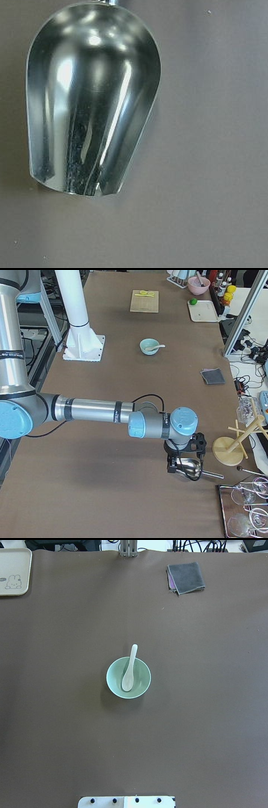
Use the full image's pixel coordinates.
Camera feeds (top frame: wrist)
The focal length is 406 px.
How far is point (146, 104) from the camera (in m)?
0.298
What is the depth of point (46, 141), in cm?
30.4
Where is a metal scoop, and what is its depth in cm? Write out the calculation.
Location: (91, 120)
Edges: (27, 57), (159, 57)
Apparent span = 159 - 27 = 132 px
Actual span: about 9.3 cm
Distance = focal length * actual span / apparent span = 406 * 9.3 / 132 = 28.6 cm
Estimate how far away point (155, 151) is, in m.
0.327
